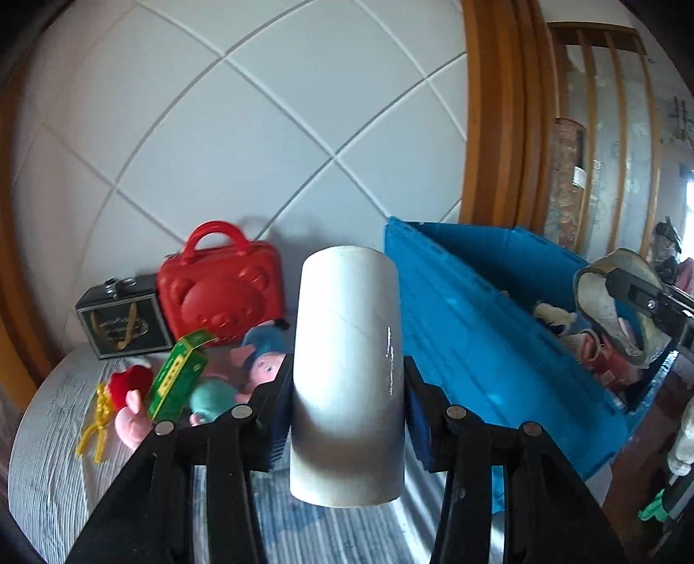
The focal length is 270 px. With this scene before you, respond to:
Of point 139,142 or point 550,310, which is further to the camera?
point 139,142

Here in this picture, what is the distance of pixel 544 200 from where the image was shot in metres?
0.81

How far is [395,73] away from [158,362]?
996 millimetres

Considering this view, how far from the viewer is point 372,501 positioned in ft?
0.24

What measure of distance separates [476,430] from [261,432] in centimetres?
6.6

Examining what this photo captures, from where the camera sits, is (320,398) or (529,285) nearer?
(320,398)

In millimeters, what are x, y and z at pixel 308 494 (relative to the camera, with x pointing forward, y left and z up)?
(77, 14, -73)

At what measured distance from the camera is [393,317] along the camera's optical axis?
4.15 inches

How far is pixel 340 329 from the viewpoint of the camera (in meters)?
0.10

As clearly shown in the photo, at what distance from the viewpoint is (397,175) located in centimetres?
71.1

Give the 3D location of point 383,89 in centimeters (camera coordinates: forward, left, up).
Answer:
(57.4, -10.4, 56.2)

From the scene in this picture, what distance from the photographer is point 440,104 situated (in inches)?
25.31

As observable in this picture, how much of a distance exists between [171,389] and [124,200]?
0.47 meters

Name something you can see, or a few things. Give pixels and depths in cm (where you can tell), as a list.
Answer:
- blue bin (490, 343): 25.2 cm
- green box (176, 375): 37.2 cm
- dark box (124, 323): 48.4 cm
- plush pigs (260, 356): 48.7 cm
- desk (39, 469)
- red bear case (219, 295): 51.2 cm

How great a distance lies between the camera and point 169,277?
478 mm

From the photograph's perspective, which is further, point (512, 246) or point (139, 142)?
point (512, 246)

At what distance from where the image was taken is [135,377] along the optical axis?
1.235 feet

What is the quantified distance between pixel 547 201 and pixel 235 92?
117.1 cm
